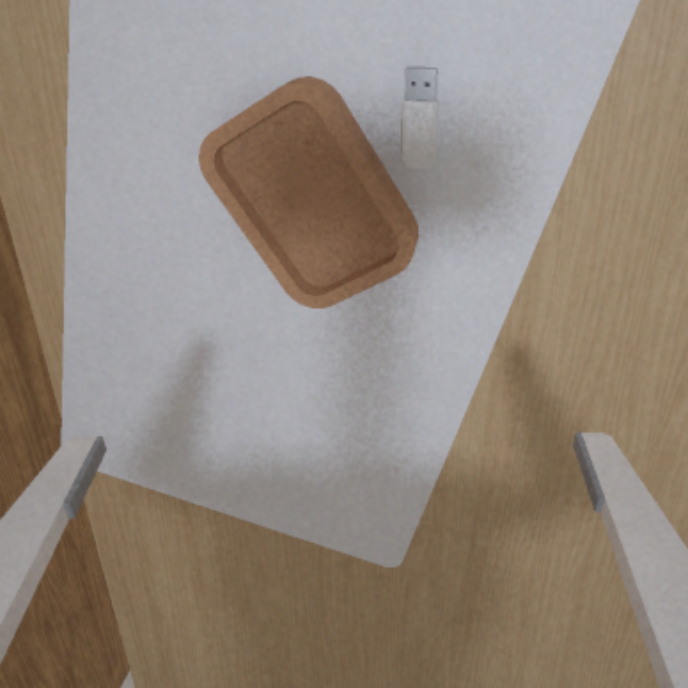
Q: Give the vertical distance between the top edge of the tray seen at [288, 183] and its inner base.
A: 0.9 cm
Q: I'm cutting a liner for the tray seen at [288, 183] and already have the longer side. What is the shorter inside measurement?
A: 5.2 cm
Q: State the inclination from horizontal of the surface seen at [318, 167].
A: 0°
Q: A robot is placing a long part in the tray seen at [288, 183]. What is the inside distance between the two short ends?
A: 7.6 cm
